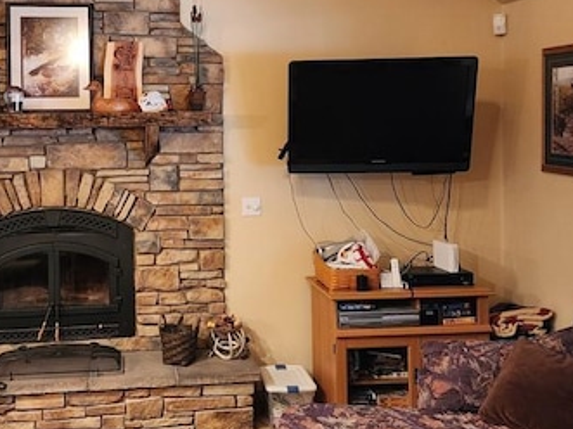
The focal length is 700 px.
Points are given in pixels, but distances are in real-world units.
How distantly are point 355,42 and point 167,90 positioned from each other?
1.13m

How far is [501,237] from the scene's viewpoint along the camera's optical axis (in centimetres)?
434

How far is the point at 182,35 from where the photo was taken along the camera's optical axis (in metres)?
3.80

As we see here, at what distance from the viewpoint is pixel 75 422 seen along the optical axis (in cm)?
346

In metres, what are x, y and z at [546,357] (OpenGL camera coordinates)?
(0.96, -0.53, -2.79)

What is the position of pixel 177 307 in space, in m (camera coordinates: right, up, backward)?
(-0.62, -0.52, -3.95)

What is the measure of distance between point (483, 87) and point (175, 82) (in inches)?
71.5

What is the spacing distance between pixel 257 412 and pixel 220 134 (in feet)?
5.04

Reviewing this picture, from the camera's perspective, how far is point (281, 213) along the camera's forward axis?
4043 mm

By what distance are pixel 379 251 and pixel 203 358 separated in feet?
3.93

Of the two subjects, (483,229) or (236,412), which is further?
(483,229)

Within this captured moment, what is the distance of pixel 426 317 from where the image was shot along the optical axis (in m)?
3.76

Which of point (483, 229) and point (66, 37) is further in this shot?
point (483, 229)

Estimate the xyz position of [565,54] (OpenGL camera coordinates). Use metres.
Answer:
(1.37, 0.80, -3.57)

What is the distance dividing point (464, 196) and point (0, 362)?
278 cm

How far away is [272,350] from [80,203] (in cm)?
139

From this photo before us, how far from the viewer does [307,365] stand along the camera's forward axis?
4.18 metres

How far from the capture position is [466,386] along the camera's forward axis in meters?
2.95

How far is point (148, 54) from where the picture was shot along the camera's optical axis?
12.4ft

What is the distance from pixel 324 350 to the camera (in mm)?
3894
